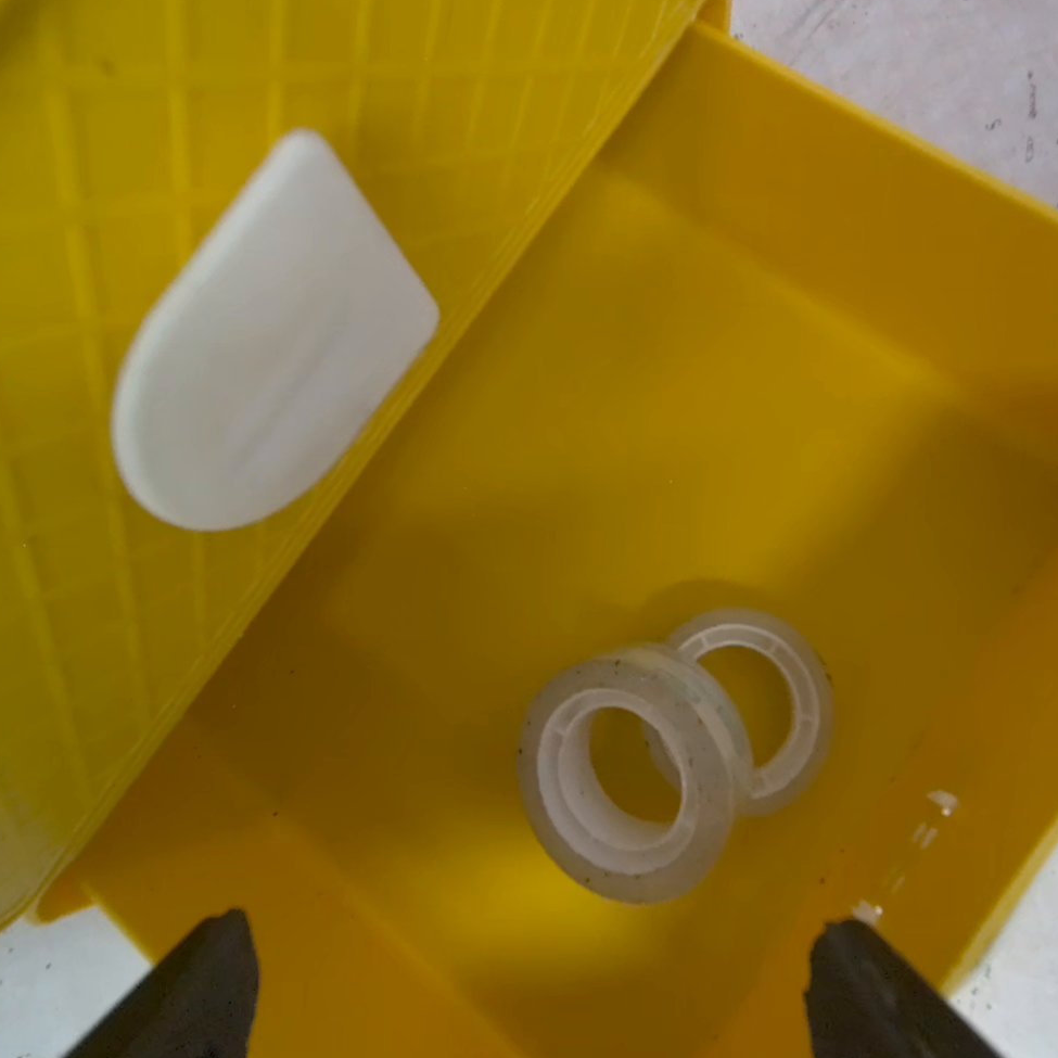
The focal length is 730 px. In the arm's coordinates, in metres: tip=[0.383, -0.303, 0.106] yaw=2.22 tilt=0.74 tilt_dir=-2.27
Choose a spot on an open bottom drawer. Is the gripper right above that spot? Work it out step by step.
Open bottom drawer: at (814, 279)
Going straight down, the gripper lands at: (596, 881)
Error right in the picture ≈ 0.054 m
Error up in the picture ≈ 0.124 m
Picture right, in the arm's axes = (cos(yaw), sin(yaw)) = (cos(2.22), sin(2.22)) = (-0.605, 0.797)
Picture up, in the arm's axes = (-sin(yaw), cos(yaw)) = (-0.797, -0.605)
Move = error right × picture right + error up × picture up = 0.054 × (-0.605, 0.797) + 0.124 × (-0.797, -0.605) = (-0.131, -0.032) m
Target = tip + move = (0.383, -0.303) + (-0.131, -0.032) = (0.252, -0.335) m
Length of the move = √((-0.131)² + (-0.032)²) = 0.135 m
Lined up (within 0.02 m)? 0.135 ≥ 0.02, so no
